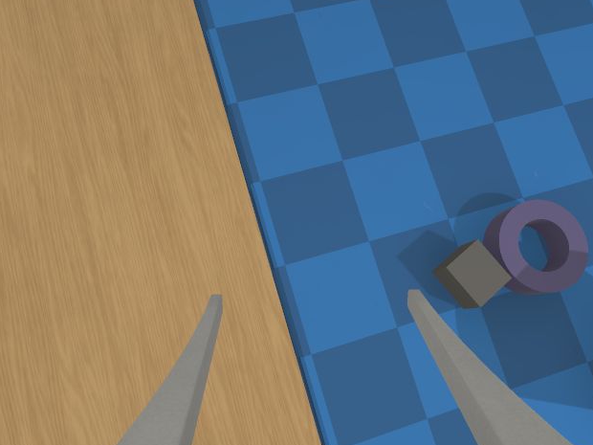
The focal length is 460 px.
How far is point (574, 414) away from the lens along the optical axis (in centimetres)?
27.1

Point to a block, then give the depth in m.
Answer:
(472, 275), 0.262 m

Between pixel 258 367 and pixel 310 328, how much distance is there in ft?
2.015

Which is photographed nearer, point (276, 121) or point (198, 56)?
point (276, 121)

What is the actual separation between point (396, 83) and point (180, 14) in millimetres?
822

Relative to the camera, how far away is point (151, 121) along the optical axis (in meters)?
0.924

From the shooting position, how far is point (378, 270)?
27.8 centimetres

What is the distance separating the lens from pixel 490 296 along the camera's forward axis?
26.0cm

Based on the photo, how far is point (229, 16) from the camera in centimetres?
30.6

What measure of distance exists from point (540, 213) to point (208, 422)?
2.336ft

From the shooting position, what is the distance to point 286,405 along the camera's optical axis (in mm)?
830

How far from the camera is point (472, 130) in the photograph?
0.307 metres

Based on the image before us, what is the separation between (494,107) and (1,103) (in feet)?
3.064

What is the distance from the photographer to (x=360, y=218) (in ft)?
0.933

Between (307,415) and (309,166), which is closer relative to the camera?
(309,166)

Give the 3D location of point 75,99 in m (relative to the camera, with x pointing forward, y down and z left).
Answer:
(0.917, -0.245, 0.441)

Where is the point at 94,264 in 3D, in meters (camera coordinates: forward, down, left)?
(0.849, 0.079, 0.377)
